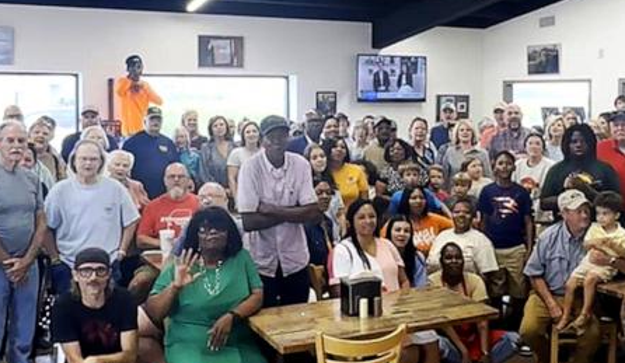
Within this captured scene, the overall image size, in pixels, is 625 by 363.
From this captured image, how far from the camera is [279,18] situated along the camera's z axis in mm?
10143

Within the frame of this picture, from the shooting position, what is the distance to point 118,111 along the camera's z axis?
9.02 m

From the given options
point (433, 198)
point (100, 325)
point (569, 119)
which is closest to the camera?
point (100, 325)

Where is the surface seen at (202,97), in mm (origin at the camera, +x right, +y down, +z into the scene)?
(-1451, -1100, 9916)

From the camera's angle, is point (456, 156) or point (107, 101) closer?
point (456, 156)

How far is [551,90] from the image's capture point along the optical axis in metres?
10.5

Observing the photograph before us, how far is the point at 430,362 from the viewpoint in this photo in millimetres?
3901

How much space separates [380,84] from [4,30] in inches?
197

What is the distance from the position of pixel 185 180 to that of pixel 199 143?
2586 millimetres

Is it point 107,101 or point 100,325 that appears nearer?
point 100,325

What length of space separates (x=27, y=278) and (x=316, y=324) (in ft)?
5.18

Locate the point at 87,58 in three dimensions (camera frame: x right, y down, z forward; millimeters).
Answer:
(-2722, -1488, 9053)

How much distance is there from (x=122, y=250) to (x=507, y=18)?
827 centimetres

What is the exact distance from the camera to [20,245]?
390 cm

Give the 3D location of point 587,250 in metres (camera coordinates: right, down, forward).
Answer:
(1.57, 0.39, 4.51)

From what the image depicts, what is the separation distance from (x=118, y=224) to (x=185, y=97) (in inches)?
232

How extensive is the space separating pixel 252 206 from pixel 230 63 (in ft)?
20.1

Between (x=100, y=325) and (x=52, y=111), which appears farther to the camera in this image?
(x=52, y=111)

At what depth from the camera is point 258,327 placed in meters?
3.52

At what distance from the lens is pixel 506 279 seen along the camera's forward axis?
511 cm

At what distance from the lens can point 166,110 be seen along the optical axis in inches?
383

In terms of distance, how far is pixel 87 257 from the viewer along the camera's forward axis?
3.39m

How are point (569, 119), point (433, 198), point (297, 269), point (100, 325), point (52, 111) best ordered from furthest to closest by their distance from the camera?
point (52, 111), point (569, 119), point (433, 198), point (297, 269), point (100, 325)
